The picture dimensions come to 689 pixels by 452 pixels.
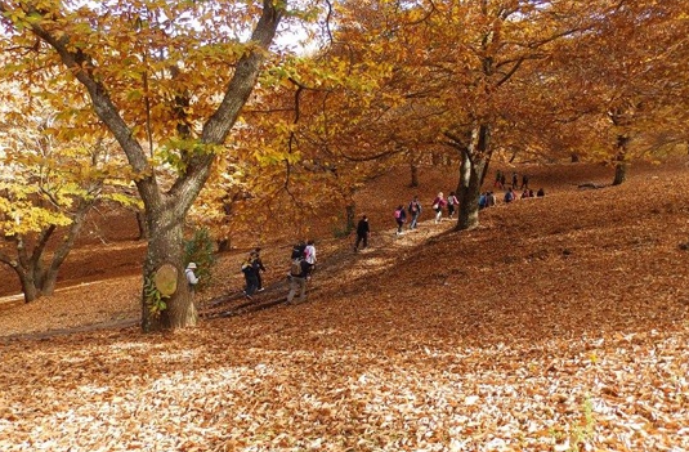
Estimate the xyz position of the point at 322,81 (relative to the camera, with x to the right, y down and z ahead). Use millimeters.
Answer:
(-412, -2756, 8755)

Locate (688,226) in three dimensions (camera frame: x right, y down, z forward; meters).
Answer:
(8.41, 0.00, 10.92)

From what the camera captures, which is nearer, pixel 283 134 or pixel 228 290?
pixel 283 134

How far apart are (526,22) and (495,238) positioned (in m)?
6.32

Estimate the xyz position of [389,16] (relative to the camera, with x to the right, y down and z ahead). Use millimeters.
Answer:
(1079, -4991, 10847)

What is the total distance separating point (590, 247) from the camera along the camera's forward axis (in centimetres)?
1109

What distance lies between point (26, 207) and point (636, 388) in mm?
19263

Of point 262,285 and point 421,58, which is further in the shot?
point 262,285

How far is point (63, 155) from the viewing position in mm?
17121

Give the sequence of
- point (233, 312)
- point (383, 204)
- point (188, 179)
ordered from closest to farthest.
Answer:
point (188, 179)
point (233, 312)
point (383, 204)

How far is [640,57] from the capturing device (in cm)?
951

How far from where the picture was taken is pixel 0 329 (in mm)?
15519

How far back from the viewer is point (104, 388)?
20.6ft

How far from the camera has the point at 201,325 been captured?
9.68 m

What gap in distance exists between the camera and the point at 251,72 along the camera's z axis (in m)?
8.39

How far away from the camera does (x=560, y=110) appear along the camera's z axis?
11.1 metres

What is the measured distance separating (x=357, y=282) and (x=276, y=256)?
29.3ft

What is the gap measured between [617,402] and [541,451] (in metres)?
1.20

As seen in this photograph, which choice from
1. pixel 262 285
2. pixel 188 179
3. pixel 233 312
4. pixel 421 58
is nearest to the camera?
pixel 188 179

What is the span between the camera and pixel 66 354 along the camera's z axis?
7.84 metres

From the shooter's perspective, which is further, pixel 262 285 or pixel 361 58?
pixel 262 285

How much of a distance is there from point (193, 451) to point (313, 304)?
7253mm

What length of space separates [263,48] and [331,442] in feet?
21.3
